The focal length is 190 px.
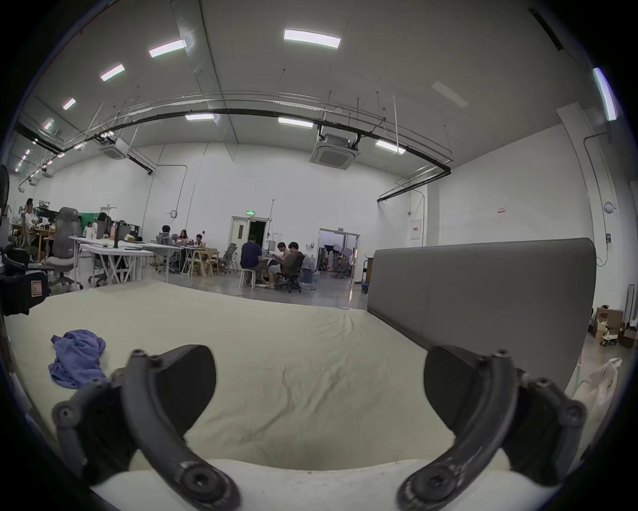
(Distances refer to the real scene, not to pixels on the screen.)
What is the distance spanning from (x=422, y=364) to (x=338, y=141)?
4234mm

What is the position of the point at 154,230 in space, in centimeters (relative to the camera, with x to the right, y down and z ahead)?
(-689.1, -106.1, 588.6)

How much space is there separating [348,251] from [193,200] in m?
6.75

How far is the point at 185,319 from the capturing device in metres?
0.74

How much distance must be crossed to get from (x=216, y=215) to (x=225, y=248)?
131.8cm

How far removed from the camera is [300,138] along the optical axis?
625.1cm

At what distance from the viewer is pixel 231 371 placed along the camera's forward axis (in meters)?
0.46

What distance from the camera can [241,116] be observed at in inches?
194.85

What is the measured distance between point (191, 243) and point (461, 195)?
9.40m

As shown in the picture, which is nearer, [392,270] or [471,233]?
[392,270]

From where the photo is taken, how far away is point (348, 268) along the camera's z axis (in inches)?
308.32

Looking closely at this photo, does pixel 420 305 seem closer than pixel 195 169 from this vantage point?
Yes

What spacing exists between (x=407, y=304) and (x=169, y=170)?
9.48m

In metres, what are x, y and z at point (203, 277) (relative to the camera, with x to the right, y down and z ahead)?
(-3.084, 0.581, 4.409)

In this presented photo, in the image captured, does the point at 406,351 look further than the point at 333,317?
No

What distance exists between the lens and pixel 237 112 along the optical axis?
2.95m

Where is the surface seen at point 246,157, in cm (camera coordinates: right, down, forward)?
(-297.3, -399.8, 667.2)

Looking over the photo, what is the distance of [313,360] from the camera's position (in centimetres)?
63.0

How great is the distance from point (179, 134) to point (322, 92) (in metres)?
6.16

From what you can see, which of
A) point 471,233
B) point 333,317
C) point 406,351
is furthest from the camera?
point 471,233

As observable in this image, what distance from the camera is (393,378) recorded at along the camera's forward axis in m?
0.52

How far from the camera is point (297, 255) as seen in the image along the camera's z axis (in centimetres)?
441.1

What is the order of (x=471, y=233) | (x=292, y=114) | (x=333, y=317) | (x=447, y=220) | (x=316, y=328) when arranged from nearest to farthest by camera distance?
(x=316, y=328)
(x=333, y=317)
(x=292, y=114)
(x=471, y=233)
(x=447, y=220)
